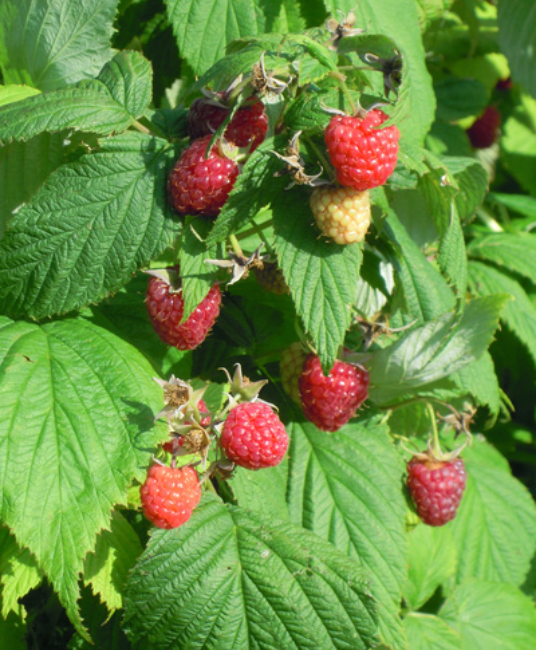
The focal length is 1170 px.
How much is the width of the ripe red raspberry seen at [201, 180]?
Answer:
0.020 meters
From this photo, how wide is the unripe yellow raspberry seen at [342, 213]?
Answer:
0.018 meters
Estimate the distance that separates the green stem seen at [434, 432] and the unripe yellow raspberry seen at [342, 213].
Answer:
0.117 meters
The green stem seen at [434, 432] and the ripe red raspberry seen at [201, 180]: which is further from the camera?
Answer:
the green stem
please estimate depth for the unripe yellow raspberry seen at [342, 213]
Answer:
0.311 meters
